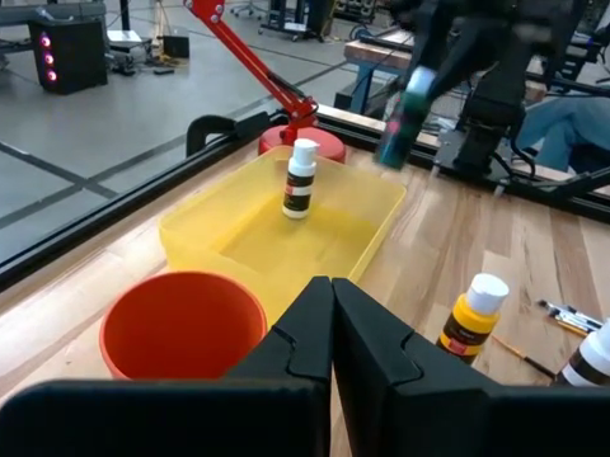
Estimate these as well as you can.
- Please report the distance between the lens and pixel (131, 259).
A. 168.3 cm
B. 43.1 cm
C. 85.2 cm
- B.
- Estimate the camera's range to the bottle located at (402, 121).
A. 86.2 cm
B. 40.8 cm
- B.
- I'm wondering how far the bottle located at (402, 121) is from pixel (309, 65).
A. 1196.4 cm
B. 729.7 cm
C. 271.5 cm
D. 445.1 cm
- D.
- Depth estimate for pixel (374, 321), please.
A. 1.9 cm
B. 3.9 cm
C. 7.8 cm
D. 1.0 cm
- C.
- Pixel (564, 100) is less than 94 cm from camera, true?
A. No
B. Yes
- A.
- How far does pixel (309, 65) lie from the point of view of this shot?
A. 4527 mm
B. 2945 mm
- A.
